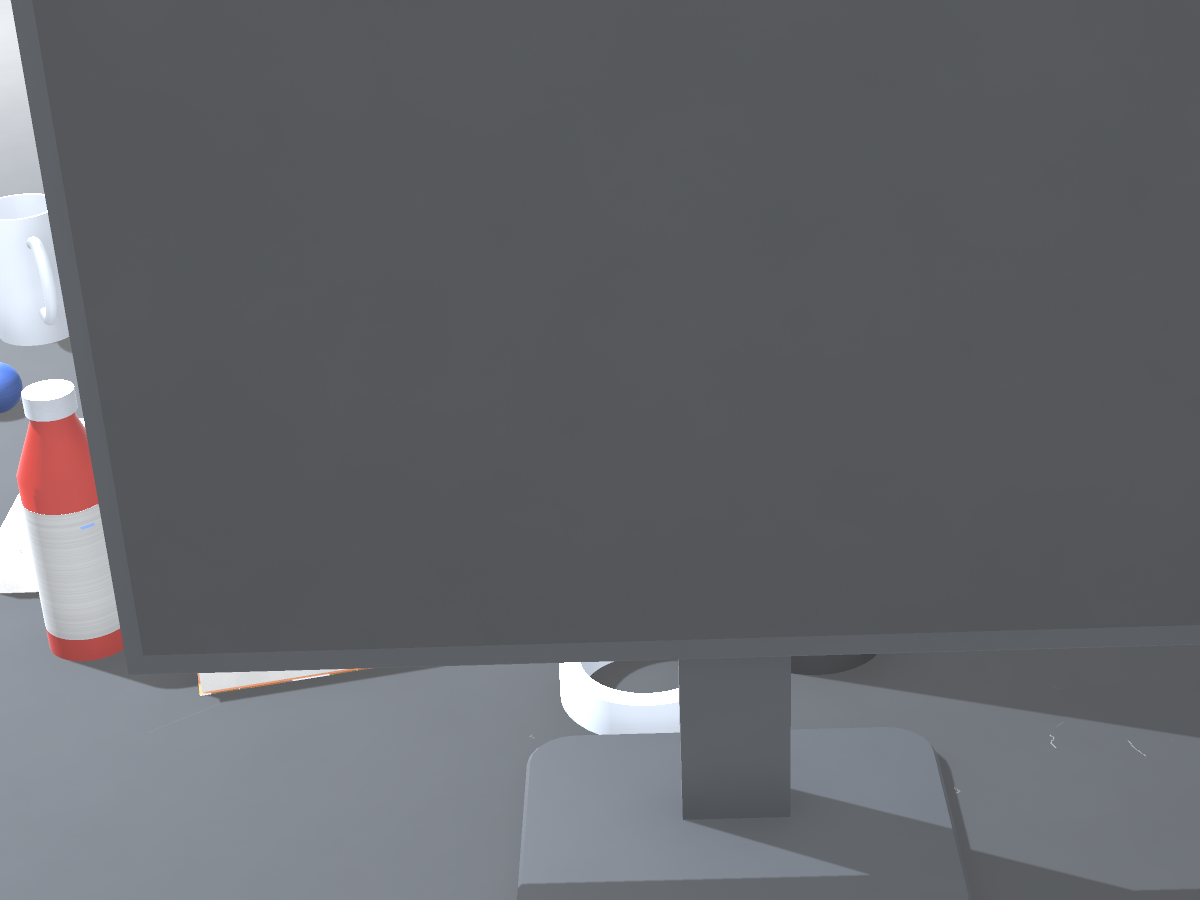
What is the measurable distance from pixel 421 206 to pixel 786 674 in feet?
0.98

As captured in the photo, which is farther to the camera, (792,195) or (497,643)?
(497,643)

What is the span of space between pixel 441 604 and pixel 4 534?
17.38 inches

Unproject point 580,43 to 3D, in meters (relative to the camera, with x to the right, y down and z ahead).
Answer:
(-0.008, -0.169, 0.820)

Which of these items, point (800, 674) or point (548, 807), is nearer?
point (548, 807)

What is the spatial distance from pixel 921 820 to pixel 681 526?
0.698ft

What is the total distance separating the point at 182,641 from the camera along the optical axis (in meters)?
0.95

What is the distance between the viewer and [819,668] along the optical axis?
1.14m

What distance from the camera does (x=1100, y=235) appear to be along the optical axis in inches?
33.69

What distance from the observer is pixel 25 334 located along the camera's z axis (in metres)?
1.62

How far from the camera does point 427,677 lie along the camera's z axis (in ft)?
3.80

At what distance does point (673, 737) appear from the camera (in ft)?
3.53

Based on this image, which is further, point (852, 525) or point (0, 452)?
point (0, 452)

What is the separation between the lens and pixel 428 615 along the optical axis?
3.102 feet

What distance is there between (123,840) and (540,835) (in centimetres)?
22.0

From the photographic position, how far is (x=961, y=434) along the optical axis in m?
0.90

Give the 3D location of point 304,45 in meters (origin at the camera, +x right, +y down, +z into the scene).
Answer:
(-0.123, -0.168, 0.822)
